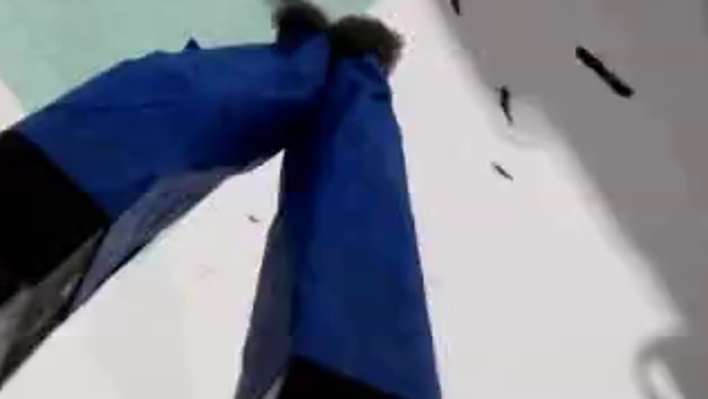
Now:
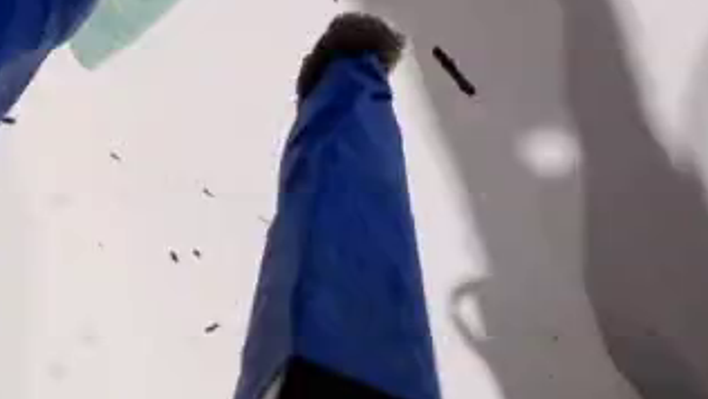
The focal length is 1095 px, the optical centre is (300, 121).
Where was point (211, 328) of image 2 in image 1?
out of view
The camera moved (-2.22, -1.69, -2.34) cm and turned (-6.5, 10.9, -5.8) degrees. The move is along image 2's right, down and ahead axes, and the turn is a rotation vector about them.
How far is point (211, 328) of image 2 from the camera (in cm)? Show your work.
In image 1: out of view, so can't triangulate
Depth ≈ 30.3 cm
